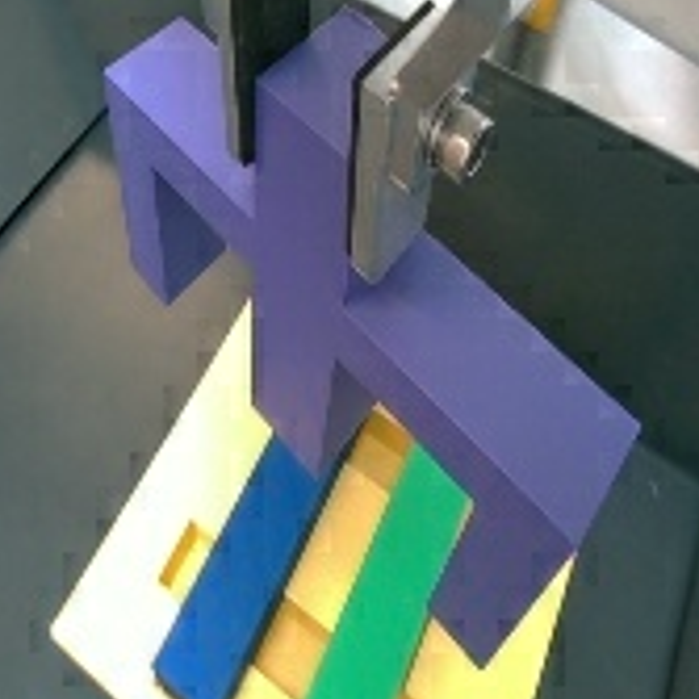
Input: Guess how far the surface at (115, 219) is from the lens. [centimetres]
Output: 52
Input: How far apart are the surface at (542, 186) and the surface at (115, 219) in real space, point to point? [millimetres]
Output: 329
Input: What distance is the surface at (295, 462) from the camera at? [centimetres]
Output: 36
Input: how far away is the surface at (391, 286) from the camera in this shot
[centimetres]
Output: 16
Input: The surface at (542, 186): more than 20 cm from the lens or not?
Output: Yes.
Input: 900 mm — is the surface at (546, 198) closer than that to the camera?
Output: Yes.
